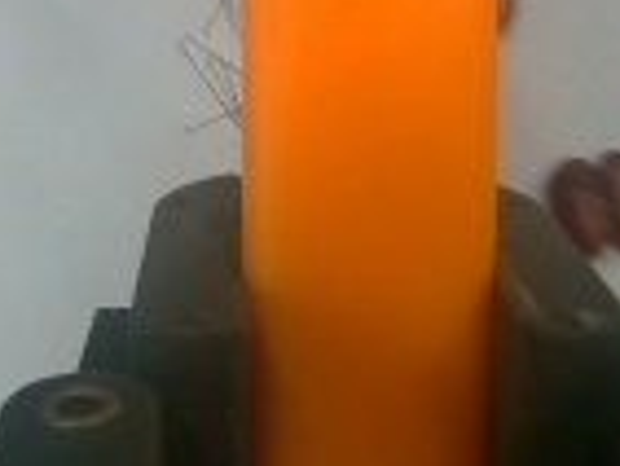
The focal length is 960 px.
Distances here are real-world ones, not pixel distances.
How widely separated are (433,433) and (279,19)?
37 millimetres

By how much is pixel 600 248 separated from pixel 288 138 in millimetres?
91

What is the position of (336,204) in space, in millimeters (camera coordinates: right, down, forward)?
(2, -2, 78)

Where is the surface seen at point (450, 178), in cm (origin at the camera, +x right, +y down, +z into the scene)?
(1.1, -0.4, 7.9)

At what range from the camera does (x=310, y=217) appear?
7.8 cm

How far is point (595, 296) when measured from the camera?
81 millimetres

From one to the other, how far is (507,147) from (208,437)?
9.9 cm

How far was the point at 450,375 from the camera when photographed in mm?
82

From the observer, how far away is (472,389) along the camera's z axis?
0.083 metres

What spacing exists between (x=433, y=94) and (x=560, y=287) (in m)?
0.020

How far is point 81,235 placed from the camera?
18.5 cm

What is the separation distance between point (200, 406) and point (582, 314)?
0.032 meters

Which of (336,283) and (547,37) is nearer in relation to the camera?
(336,283)

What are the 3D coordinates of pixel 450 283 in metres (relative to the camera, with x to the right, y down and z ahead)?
(0.012, 0.004, 0.081)

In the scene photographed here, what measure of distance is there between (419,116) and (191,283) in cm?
2.5

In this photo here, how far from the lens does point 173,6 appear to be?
185 mm

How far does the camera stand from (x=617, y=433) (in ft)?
0.253

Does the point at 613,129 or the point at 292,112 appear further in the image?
the point at 613,129

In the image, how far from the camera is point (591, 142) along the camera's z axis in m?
0.158

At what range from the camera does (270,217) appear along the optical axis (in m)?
0.079
